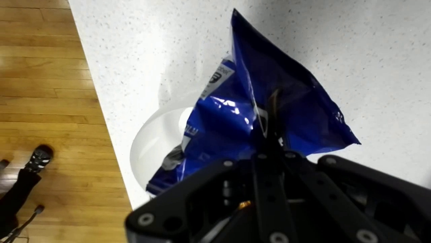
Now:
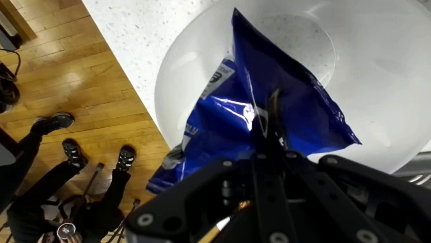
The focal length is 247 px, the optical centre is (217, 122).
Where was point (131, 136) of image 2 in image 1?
[52, 136]
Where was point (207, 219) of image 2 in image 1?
on the gripper
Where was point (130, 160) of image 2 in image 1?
[44, 162]
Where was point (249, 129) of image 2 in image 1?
moved
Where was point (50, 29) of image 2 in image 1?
out of view
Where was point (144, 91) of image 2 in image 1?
[113, 122]
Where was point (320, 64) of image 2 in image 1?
hidden
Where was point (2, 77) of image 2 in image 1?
out of view
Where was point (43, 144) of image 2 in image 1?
out of view
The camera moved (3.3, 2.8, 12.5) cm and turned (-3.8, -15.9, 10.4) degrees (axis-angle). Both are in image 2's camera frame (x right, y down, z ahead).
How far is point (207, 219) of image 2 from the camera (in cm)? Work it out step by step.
In image 1: it moves with the camera, so can't triangulate
Depth ≈ 11.5 cm
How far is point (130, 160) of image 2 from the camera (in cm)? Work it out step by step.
In image 1: (44, 162)
Lens distortion: small
Without the rotation = (44, 162) rotated by (3.8, 15.9, -10.4) degrees = (139, 162)
Parallax in x = 139 - 130 = 9 px, too small to triangulate
Depth ≈ 179.9 cm
